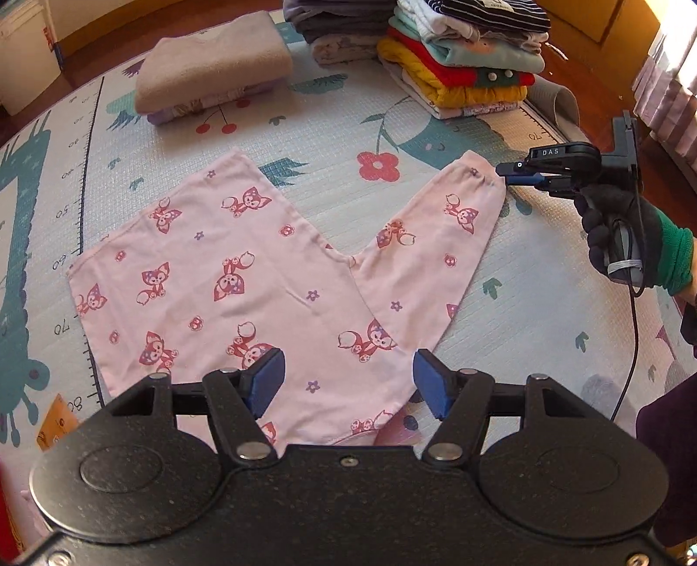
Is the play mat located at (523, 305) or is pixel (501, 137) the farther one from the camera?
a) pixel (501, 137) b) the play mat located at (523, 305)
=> a)
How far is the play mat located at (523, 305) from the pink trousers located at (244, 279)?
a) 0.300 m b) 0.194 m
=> a)
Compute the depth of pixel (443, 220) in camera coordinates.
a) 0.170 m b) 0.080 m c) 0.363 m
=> c)
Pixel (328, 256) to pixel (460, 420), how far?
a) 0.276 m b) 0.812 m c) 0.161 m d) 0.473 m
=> a)
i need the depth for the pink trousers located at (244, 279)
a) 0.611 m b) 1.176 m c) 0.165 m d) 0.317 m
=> d)
